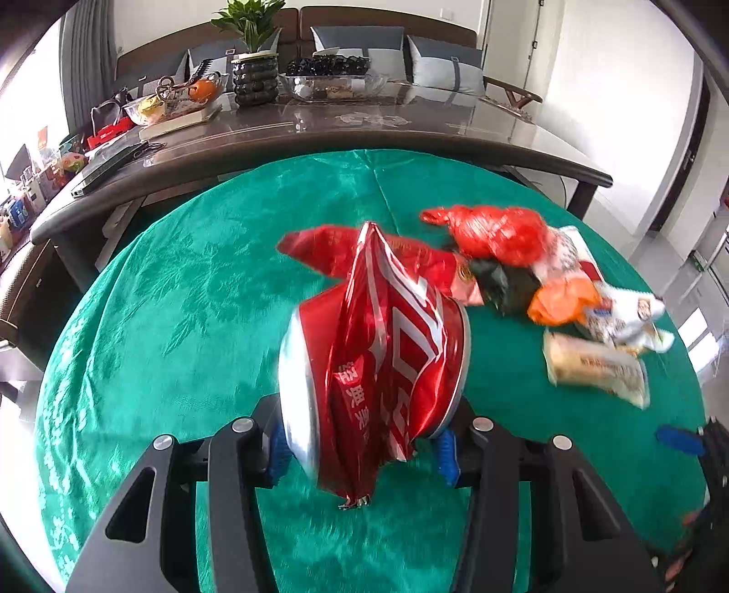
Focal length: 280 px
[INFO] the surface at (x=478, y=249) camera depth: 0.168 m.
[INFO] depth separation the surface at (x=435, y=377) to the surface at (x=503, y=399): 0.057 m.
[INFO] the surface at (x=561, y=310) depth estimate: 0.144 m.
[INFO] the surface at (x=317, y=314) z distance from camera: 0.083 m.
[INFO] deeper of the surface at (x=581, y=202) and the surface at (x=325, y=396): The surface at (x=581, y=202).
[INFO] estimated 3D distance, the surface at (x=325, y=396) to the surface at (x=561, y=310): 0.154 m.
[INFO] distance the surface at (x=435, y=377) to the surface at (x=478, y=249): 0.119 m.
